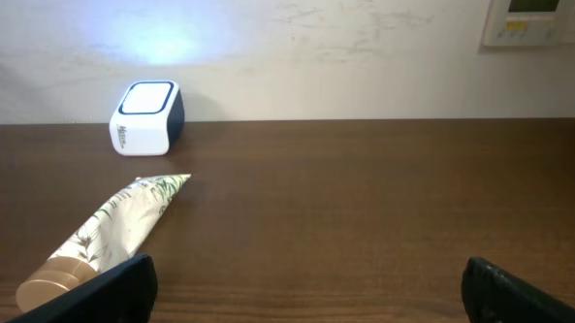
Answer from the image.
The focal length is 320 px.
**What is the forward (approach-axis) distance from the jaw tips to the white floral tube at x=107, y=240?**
Approximately 0.152 meters

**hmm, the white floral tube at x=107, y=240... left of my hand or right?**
Left

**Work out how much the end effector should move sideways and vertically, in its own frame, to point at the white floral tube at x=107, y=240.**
0.182 meters to the left, 0.114 meters down

